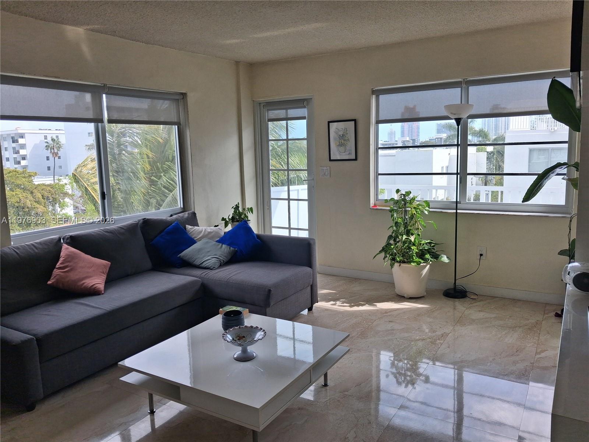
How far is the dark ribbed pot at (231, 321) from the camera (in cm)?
291.8
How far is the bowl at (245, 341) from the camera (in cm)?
253.3
